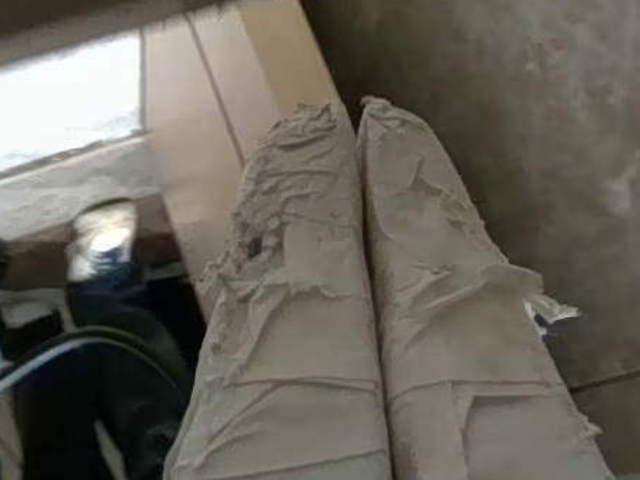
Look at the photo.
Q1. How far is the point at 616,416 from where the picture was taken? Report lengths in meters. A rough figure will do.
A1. Roughly 0.58 meters.

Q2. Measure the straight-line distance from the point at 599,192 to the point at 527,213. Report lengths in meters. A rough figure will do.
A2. Roughly 0.09 meters.

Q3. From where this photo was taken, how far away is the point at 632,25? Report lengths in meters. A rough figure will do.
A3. Roughly 0.43 meters.

